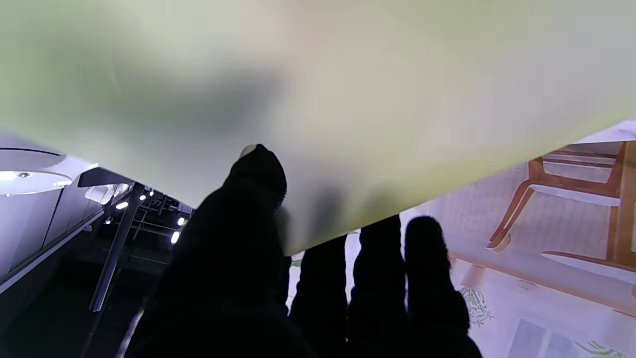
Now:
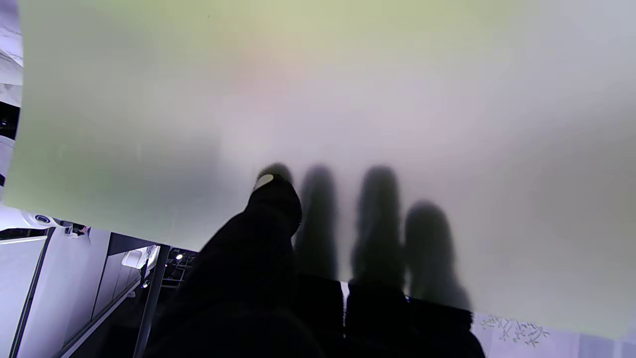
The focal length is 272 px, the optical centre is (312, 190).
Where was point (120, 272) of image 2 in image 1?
[79, 204]
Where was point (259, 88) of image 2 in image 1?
[353, 65]
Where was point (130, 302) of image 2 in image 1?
[86, 236]
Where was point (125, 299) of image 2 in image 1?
[80, 231]
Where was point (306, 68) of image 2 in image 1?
[404, 55]
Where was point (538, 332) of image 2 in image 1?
[485, 316]
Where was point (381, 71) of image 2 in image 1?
[473, 74]
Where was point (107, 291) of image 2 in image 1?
[61, 221]
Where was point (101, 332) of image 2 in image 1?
[52, 262]
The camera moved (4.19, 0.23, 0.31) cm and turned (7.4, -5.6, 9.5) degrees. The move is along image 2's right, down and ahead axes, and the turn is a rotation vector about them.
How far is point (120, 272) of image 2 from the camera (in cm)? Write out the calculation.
Same point in image 1: (79, 204)
Lens distortion: small
With the camera's turn undone = (79, 204) rotated by (-7.4, 5.6, -9.5) degrees = (125, 272)
Parallax in x = 125 - 120 = 5 px, too small to triangulate
Depth by eye ≈ 453.9 cm
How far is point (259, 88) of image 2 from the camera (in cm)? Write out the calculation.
Same point in image 1: (353, 65)
Lens distortion: small
With the camera's turn undone = (353, 65) rotated by (-7.4, 5.6, -9.5) degrees = (360, 97)
Parallax in x = 360 - 259 = 101 px
Pixels from centre = 360 - 312 = 48 px
Depth = (focal length * move right - pixels from centre * move ahead) / parallax = (272 * 4.19 - 48 * 0.31) / 101 = (1139.68 - 14.88) / 101 = 1124.8 / 101 = 11.1 cm
